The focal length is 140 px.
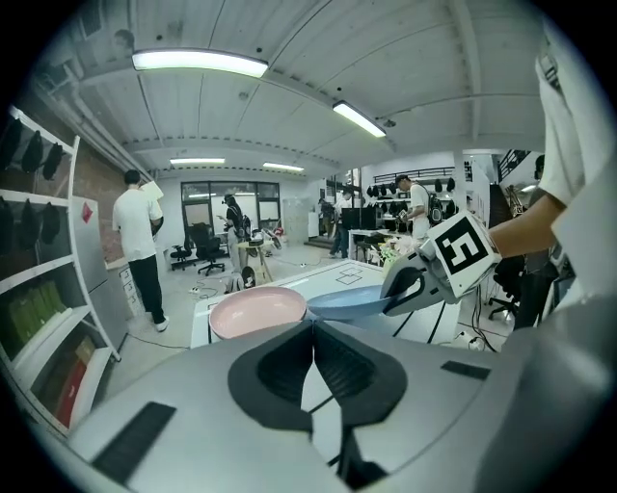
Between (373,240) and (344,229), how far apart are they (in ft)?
3.928

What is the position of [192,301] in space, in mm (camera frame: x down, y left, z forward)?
(796, 1762, 1742)

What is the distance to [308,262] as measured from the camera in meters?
3.582

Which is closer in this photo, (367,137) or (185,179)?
(367,137)

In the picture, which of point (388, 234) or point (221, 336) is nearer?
point (221, 336)

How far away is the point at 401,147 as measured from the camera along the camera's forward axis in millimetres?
2914

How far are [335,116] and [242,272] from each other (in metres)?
3.071

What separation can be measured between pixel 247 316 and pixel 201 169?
5340mm

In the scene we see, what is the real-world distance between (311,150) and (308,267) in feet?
9.979

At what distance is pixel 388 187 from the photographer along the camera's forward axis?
3026mm

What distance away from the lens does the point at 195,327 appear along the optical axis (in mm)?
313

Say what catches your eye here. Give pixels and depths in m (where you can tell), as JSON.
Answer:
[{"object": "lifted blue plate", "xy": [346, 300]}, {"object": "pink plate", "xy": [257, 311], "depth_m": 0.394}]

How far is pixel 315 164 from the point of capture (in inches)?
159.39

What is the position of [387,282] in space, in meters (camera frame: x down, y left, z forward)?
(0.061, -0.134, 0.238)

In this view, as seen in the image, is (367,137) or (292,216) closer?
(367,137)

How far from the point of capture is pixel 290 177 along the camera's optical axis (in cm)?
531.9

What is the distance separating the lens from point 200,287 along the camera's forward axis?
221.1cm

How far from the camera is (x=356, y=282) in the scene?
0.578 meters
